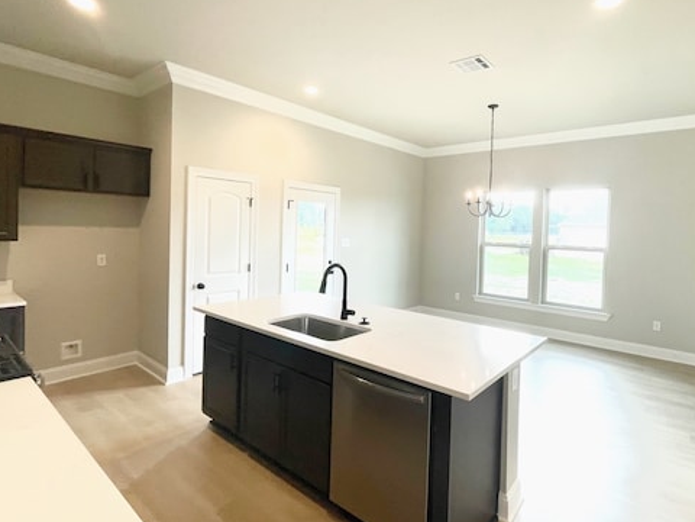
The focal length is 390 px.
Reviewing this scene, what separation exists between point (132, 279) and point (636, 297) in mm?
5857

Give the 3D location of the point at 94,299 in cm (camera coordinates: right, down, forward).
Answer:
(-243, 35, 410)

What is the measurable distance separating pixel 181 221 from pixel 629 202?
5.19 metres

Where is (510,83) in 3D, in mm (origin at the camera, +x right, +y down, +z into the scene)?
(1580, -1718, 3504)

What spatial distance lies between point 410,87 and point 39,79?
3.34 meters

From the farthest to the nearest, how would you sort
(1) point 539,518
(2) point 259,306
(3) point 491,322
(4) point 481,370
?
1. (3) point 491,322
2. (2) point 259,306
3. (1) point 539,518
4. (4) point 481,370

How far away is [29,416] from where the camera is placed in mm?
1317

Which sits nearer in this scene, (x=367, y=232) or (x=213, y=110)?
(x=213, y=110)

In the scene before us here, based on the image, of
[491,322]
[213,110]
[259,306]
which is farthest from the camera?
[491,322]

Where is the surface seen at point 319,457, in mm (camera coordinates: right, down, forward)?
(-137, 1049, 2205)

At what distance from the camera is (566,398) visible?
349 cm

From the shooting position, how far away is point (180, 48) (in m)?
3.24

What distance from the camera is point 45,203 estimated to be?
148 inches

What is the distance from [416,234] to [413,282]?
33.2 inches

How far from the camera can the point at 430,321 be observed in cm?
256

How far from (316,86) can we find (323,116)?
992 mm

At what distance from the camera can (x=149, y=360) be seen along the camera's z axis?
13.6ft

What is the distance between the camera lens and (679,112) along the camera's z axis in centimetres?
394

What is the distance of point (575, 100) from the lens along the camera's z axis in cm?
385

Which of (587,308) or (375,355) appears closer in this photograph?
(375,355)

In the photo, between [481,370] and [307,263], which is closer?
[481,370]

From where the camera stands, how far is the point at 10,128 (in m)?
3.40

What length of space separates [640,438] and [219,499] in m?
2.93
